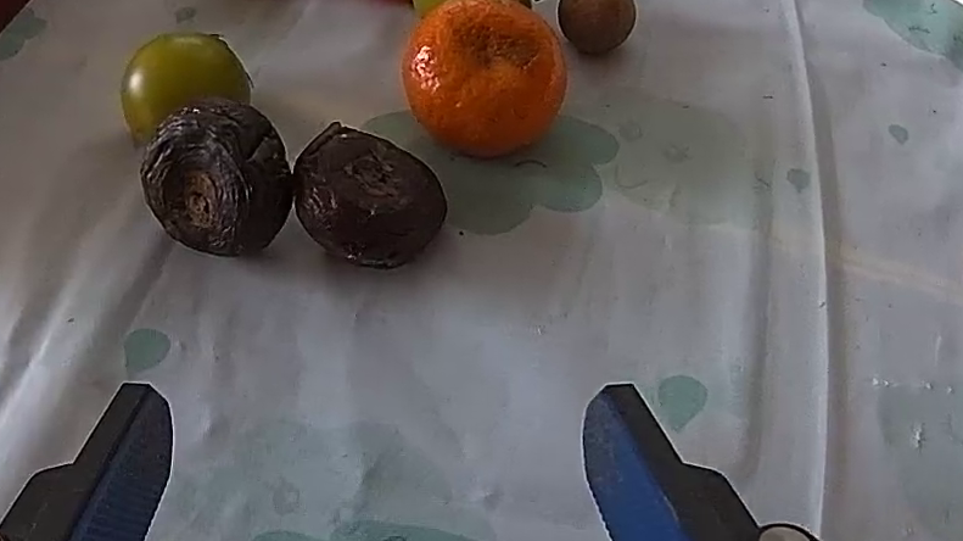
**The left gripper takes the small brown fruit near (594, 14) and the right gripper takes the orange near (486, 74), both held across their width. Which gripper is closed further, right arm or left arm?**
left arm

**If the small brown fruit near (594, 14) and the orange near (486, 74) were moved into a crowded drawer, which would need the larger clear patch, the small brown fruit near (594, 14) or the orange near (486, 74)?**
the orange

